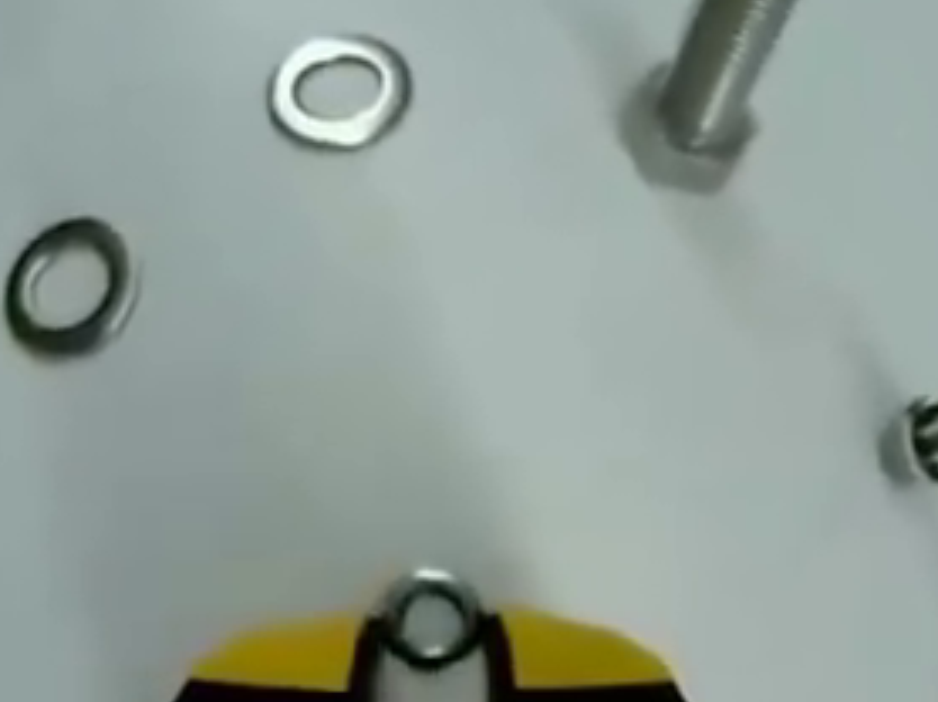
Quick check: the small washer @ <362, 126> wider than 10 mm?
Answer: Yes.
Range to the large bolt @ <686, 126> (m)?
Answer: The z-distance from the camera to the large bolt @ <686, 126> is 0.15 m.
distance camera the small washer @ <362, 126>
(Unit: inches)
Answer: In this image, the depth of the small washer @ <362, 126> is roughly 7 in.
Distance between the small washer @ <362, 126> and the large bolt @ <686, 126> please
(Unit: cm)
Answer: Straight-line distance, the small washer @ <362, 126> to the large bolt @ <686, 126>: 8 cm.
